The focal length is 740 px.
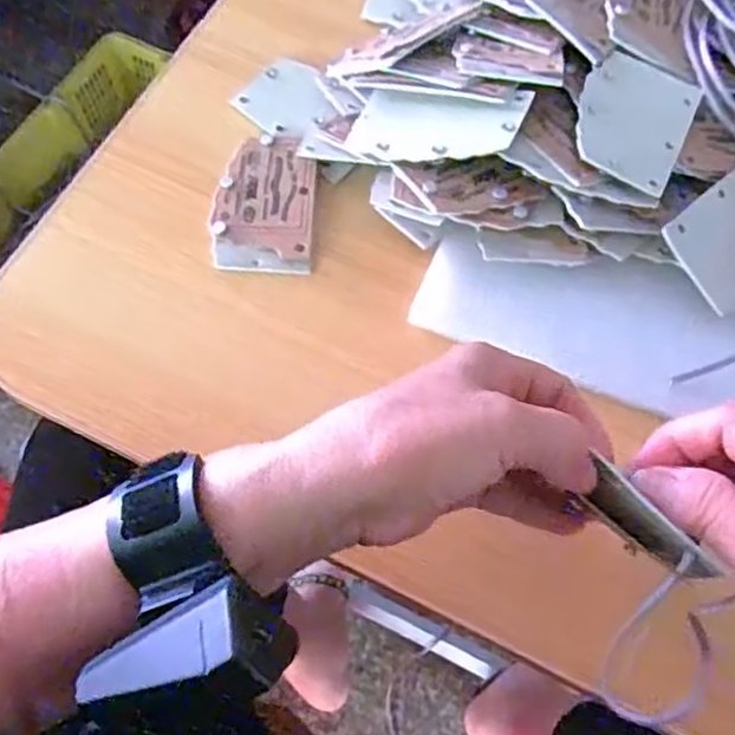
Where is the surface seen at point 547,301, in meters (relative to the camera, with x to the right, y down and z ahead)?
(0.092, -0.033, 0.382)

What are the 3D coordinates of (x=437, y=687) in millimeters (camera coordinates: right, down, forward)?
(92, 417, 944)

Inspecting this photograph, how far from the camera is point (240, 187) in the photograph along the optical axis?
1.340 feet

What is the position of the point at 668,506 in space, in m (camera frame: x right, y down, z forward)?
(0.107, 0.050, 0.266)

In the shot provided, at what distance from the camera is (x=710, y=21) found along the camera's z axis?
429 millimetres

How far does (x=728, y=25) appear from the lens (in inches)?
16.92

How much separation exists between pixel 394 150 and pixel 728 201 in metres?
0.17

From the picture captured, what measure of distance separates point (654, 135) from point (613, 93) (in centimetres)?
3.2

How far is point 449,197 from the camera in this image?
367mm

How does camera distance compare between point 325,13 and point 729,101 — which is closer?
point 729,101

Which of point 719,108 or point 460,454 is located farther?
point 719,108

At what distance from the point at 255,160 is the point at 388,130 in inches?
3.11

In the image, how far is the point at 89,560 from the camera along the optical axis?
248 mm

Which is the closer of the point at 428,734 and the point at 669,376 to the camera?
the point at 669,376

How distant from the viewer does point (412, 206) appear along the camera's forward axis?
37.5cm

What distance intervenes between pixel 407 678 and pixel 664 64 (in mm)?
783

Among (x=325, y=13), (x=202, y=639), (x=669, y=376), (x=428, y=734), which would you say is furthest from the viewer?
(x=428, y=734)

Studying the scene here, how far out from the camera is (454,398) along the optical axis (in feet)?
0.83

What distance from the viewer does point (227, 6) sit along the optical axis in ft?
1.56

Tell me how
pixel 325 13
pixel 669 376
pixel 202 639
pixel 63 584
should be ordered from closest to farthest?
pixel 202 639, pixel 63 584, pixel 669 376, pixel 325 13

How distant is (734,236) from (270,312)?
0.24 metres

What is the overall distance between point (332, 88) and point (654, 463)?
0.887 feet

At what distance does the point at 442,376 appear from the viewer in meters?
0.26
